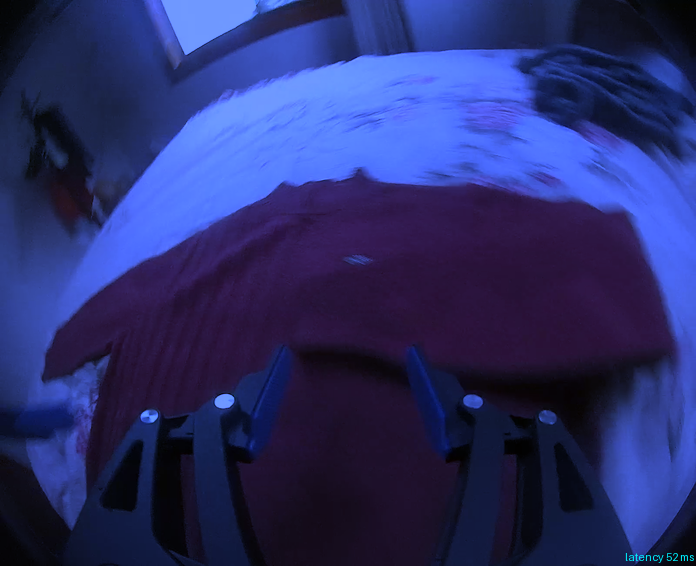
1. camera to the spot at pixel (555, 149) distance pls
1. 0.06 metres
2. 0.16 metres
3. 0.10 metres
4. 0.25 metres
4
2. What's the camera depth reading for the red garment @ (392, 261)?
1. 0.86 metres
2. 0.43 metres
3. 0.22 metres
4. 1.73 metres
3
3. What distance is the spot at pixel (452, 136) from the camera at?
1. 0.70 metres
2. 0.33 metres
2
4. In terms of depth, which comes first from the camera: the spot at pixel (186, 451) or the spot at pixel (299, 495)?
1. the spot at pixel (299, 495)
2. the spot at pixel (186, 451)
2
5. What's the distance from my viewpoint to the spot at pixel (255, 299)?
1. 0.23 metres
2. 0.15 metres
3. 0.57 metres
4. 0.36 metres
1
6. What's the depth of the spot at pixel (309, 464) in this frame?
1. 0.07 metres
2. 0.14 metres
2
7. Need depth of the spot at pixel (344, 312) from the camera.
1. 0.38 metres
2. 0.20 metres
2
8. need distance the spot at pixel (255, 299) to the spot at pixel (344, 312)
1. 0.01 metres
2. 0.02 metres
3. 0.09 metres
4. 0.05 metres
3
